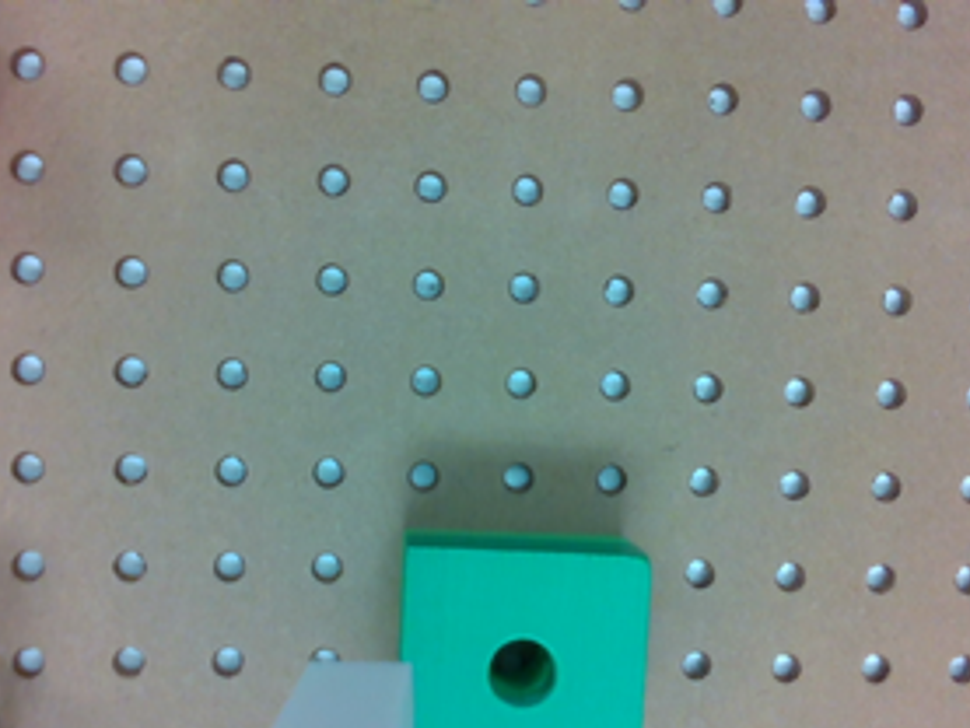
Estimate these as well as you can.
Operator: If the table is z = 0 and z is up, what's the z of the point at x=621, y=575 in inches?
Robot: 1.2 inches
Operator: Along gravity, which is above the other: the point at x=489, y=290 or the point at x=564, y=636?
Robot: The point at x=564, y=636
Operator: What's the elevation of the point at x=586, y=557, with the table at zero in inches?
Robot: 1.2 inches
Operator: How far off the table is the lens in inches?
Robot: 11.2 inches
